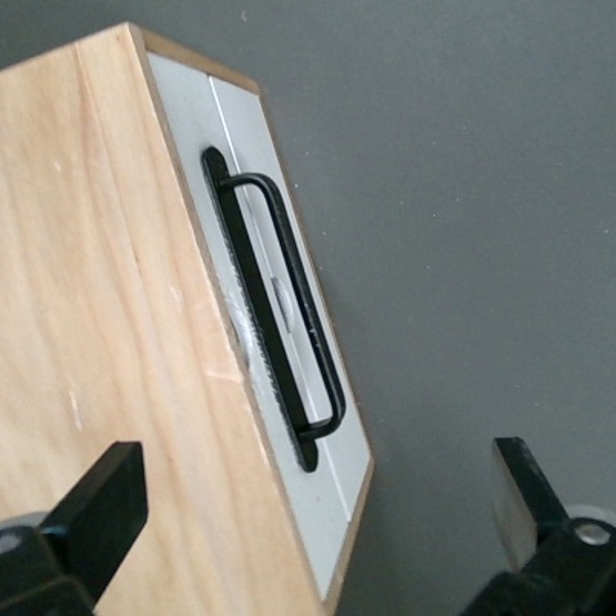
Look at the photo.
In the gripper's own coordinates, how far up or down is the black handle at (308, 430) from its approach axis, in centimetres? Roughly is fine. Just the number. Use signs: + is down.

6

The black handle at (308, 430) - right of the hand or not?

no

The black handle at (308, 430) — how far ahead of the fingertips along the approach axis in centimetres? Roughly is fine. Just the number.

19

